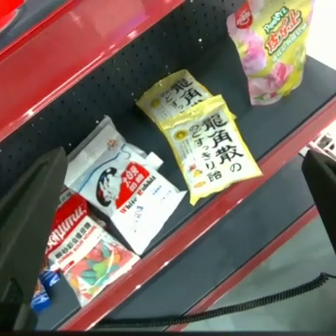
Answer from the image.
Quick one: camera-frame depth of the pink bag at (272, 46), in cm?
About 51.5 cm.
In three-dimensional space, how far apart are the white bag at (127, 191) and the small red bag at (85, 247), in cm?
They're about 12.1 cm apart.
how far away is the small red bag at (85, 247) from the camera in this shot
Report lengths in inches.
That's 21.0 in.
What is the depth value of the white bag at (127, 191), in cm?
That's 55.4 cm.
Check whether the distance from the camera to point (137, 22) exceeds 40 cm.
nope
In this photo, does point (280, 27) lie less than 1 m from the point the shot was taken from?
yep
